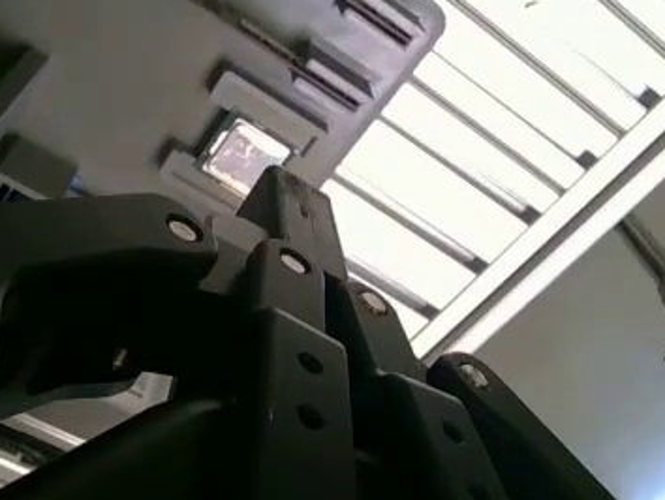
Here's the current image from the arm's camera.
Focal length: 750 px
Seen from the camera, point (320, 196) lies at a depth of 0.159 m.
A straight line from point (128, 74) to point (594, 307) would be 1.211 m long.
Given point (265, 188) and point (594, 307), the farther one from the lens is point (594, 307).
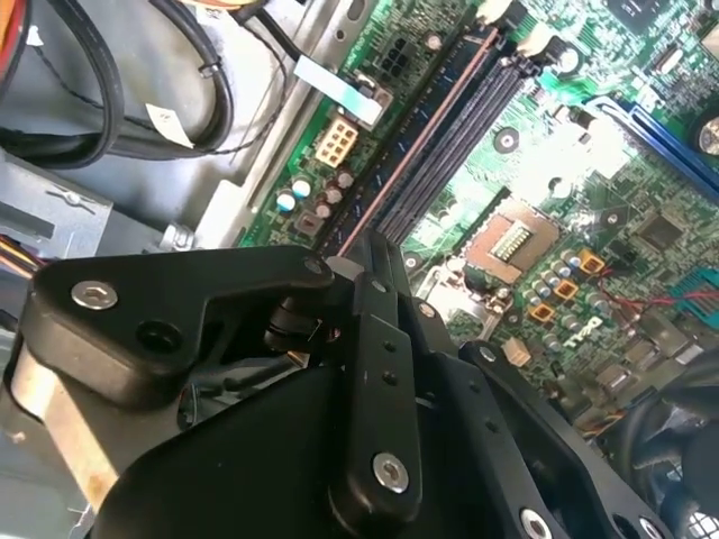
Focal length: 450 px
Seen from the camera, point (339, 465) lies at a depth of 0.062 m.
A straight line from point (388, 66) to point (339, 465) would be 0.154 m long.
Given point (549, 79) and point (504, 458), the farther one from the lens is point (549, 79).
